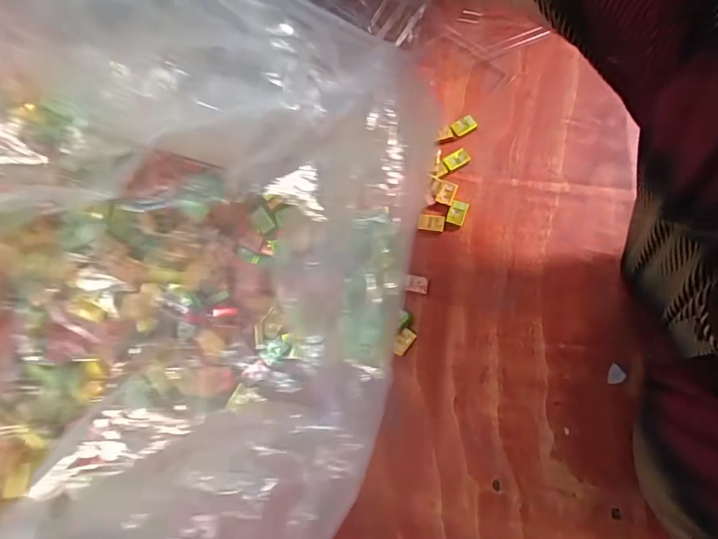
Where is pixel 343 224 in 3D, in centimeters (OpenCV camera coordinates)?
(-1.5, -4.4, 41.2)

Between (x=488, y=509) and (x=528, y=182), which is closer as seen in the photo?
(x=488, y=509)

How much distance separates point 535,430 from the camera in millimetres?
383

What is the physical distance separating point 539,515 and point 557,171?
13.10 inches

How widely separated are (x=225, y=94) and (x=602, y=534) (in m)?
0.465

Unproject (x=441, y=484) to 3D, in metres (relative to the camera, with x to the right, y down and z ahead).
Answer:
(0.073, 0.190, 0.374)

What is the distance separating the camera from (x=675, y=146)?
255 millimetres

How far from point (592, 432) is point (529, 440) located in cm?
5.8

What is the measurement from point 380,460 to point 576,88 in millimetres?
440

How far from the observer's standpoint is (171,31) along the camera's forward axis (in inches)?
10.46

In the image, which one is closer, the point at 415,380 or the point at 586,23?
the point at 586,23

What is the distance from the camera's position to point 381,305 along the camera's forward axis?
41.0 cm

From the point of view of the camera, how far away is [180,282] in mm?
375

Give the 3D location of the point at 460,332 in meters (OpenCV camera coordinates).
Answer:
(0.098, 0.061, 0.410)

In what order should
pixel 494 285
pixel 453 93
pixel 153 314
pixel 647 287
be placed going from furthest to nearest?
pixel 453 93 > pixel 494 285 > pixel 153 314 > pixel 647 287

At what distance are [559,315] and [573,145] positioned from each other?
189mm

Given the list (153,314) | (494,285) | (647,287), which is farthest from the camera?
(494,285)

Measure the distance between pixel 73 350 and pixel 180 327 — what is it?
0.078 metres

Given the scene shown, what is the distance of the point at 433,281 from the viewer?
41.8cm

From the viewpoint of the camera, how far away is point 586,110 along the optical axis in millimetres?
464

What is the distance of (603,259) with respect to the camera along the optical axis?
420 millimetres

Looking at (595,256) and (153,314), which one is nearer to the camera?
(153,314)

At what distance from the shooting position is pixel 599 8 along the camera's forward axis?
0.800 ft
